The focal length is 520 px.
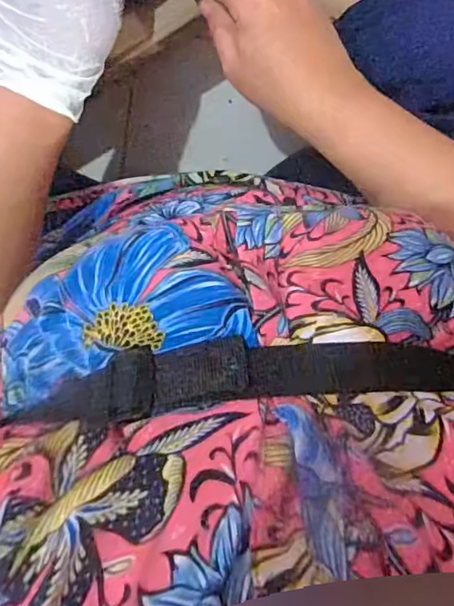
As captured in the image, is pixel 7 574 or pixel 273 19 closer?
pixel 7 574

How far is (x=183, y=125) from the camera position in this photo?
21.89 inches

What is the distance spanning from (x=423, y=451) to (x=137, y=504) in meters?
0.106

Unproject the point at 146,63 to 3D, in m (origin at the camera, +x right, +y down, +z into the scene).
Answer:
(-0.088, -0.257, 0.519)

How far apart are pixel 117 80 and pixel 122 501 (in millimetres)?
448

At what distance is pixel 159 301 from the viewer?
0.812 feet

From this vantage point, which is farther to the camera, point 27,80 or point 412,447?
point 27,80

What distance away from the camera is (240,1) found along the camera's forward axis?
0.282 metres

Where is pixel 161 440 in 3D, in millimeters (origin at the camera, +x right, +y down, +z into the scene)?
(-24, 46, 216)

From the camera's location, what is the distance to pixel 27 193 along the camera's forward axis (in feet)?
1.060

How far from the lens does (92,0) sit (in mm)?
288

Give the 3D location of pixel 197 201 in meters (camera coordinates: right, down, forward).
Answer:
(-0.019, -0.069, 0.342)

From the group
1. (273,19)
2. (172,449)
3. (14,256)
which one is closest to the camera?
(172,449)

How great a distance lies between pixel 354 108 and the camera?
0.306 meters

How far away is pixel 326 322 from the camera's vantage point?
0.839ft

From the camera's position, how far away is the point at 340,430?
8.81 inches

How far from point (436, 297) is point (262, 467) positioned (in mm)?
122

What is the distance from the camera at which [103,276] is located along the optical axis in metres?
0.262

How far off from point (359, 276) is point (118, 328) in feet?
0.386

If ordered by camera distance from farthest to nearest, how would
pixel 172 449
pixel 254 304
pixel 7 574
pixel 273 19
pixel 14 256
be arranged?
pixel 14 256, pixel 273 19, pixel 254 304, pixel 172 449, pixel 7 574

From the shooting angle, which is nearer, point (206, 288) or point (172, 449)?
point (172, 449)

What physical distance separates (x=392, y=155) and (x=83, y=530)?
0.810 feet

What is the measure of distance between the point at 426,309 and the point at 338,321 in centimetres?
4.7
